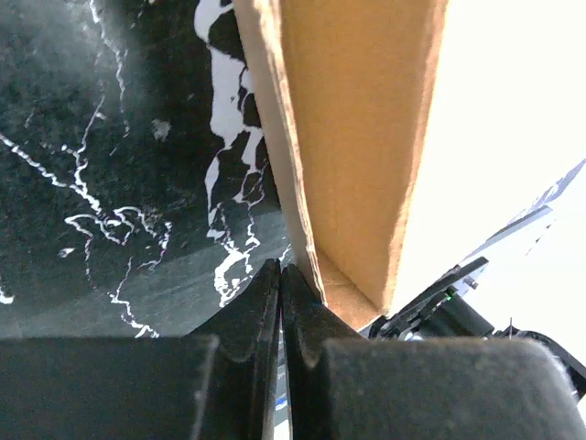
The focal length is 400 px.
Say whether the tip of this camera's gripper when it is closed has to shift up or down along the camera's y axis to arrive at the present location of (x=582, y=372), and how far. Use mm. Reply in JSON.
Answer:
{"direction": "down", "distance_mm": 118}

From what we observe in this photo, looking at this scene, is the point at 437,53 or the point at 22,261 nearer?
the point at 437,53

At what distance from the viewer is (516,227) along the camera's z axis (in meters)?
0.503

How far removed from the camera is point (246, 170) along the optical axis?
0.138 m

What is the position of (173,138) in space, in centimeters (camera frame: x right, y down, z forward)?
(-3.4, -2.3, 11.3)

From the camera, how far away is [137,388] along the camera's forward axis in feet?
0.100

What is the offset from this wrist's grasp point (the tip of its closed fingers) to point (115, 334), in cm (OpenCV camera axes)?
(-6.3, 2.5, 0.1)

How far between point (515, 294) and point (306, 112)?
67.2 centimetres

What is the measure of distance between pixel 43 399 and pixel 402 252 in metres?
0.096

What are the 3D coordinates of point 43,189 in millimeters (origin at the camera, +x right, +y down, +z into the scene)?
(-63, -8, 98)

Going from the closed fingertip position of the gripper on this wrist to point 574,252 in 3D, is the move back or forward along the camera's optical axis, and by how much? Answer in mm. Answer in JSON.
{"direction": "forward", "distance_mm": 424}

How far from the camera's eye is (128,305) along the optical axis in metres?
0.144

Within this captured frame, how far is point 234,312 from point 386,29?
0.223 ft

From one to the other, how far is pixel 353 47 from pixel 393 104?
0.014 meters

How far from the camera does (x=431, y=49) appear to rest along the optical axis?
0.230 ft

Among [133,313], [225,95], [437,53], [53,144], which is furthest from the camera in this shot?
[133,313]

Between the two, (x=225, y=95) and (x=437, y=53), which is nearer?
(x=437, y=53)

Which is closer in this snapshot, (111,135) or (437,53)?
(437,53)

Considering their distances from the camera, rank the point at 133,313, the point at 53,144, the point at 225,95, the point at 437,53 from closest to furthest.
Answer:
the point at 437,53, the point at 53,144, the point at 225,95, the point at 133,313

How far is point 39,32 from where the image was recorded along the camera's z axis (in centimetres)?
7.8

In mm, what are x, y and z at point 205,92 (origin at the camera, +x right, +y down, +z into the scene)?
(-24, -35, 109)

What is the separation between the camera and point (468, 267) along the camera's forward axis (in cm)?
45.9

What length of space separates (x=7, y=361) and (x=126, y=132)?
3.21 inches

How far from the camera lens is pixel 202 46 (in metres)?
0.101

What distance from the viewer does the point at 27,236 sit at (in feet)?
0.338

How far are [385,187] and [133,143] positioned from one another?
67 mm

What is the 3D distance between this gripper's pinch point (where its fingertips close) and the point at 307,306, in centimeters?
5.2
